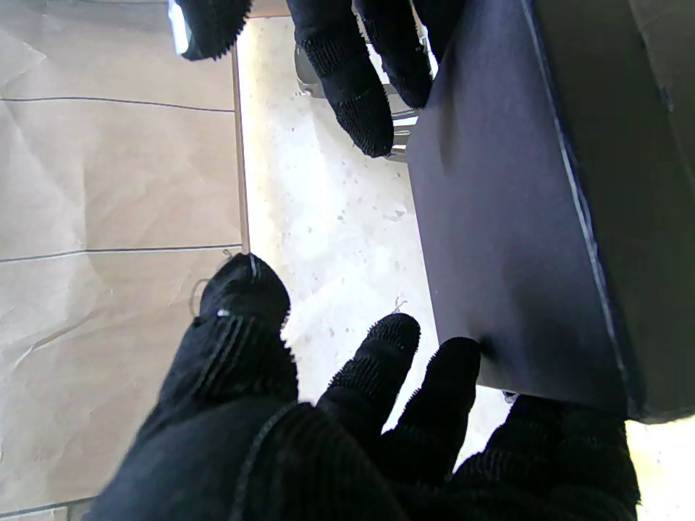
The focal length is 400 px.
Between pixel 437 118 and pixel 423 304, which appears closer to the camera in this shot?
pixel 437 118

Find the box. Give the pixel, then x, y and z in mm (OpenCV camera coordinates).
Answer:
(559, 180), at (55, -20, 99)

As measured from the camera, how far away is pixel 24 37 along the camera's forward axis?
23.05 inches

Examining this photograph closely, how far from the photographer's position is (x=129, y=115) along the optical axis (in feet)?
1.785

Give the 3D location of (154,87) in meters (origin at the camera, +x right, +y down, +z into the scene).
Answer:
(-0.274, -0.247, 0.581)

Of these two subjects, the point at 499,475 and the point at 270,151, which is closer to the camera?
the point at 499,475

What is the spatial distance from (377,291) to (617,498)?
15.84 inches

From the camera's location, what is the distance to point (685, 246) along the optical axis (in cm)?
9.1

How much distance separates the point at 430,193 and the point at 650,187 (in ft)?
0.388

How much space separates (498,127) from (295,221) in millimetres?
402

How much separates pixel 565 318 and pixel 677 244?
0.104 ft

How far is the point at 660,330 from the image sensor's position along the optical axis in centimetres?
8.9

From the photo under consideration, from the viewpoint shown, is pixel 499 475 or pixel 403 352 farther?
pixel 403 352

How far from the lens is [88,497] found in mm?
328

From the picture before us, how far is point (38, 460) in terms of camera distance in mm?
336

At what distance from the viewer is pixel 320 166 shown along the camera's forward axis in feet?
1.885

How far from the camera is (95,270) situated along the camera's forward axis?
42.7cm

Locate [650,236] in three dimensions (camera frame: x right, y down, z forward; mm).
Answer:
(72, -6, 90)
